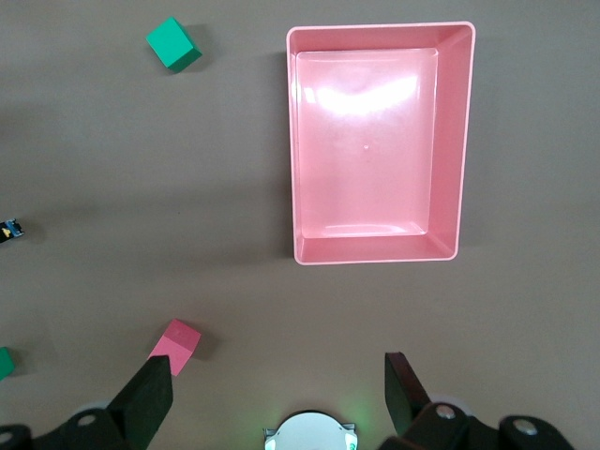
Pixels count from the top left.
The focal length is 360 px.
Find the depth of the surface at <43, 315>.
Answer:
Roughly 0.668m.
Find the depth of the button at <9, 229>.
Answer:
Roughly 0.602m.
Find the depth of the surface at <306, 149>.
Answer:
Roughly 0.587m.
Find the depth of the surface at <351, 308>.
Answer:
Roughly 0.664m.
